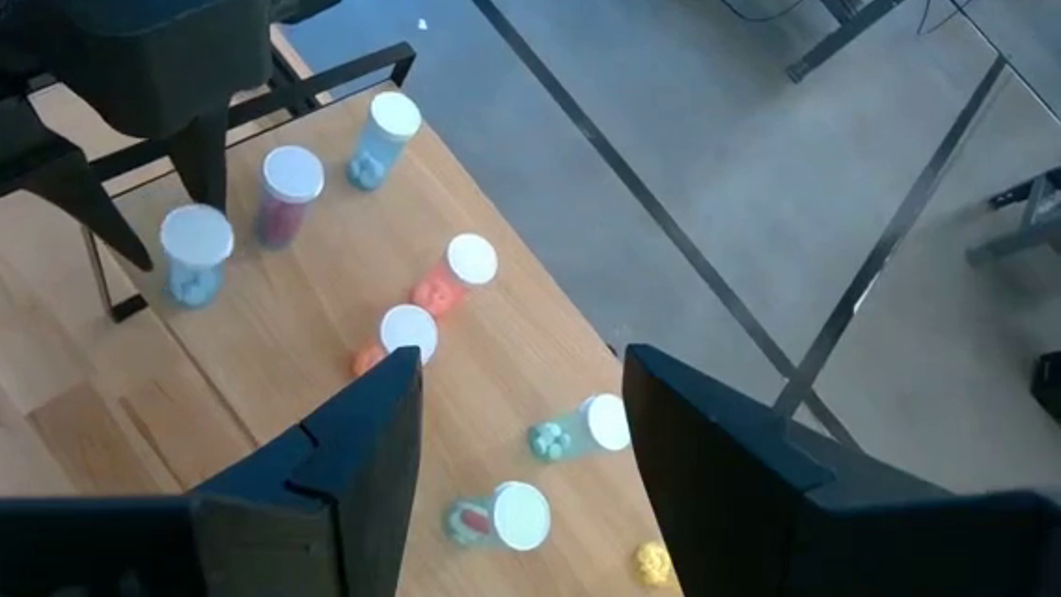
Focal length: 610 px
[request] Guess how far the white cap seen at x=291, y=168 is from the lens.
[A] 42.9 cm
[B] 27.2 cm
[reply] [B]
[request] To pick up the white cap seen at x=291, y=168, how wide is it across?
[A] 2.6 cm
[B] 3.7 cm
[reply] [A]
